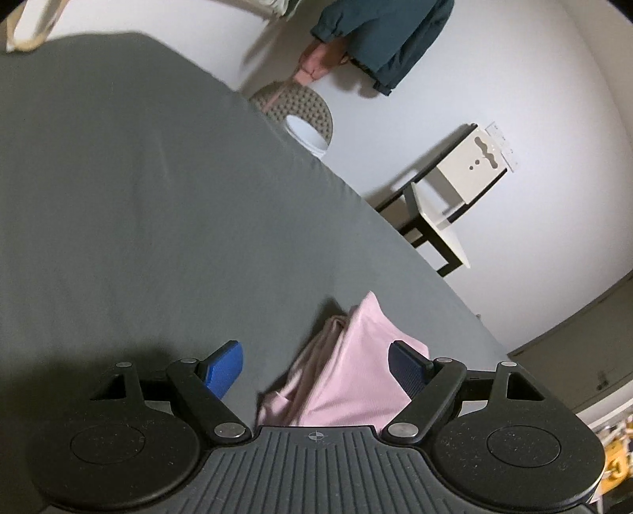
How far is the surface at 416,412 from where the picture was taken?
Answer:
7.0 centimeters, roughly.
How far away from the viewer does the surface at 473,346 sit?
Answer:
58.3 centimeters, roughly.
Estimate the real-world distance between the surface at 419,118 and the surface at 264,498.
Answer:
Somewhere around 166.9 centimeters.
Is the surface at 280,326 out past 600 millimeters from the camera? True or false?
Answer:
false
